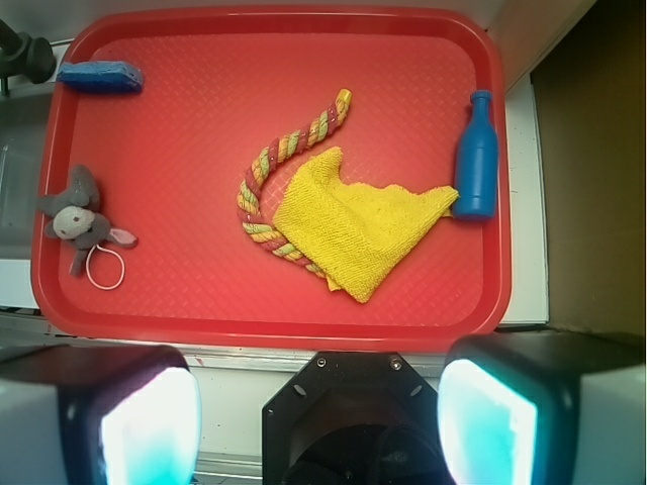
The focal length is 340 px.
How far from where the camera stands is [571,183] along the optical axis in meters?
0.25

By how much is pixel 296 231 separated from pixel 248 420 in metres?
0.17

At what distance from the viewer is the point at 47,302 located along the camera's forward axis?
0.28 metres

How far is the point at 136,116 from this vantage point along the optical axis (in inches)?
12.05

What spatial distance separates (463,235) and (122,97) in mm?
340

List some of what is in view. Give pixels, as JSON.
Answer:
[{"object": "rope", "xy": [264, 172]}]

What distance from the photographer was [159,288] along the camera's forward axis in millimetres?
289

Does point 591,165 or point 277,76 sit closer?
point 591,165

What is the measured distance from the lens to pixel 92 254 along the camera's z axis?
11.55 inches

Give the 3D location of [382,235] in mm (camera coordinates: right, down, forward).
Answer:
(58, -9, 257)

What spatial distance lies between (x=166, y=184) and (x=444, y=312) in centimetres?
26.8

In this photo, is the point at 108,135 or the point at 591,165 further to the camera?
the point at 108,135

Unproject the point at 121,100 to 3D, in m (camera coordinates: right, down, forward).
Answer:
(-0.178, -0.141, 0.309)

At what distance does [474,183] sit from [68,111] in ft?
1.23

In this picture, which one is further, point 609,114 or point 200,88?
point 200,88

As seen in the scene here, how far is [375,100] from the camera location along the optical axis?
0.976 feet

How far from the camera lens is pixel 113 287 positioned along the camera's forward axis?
29.0 cm

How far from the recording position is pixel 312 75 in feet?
0.99
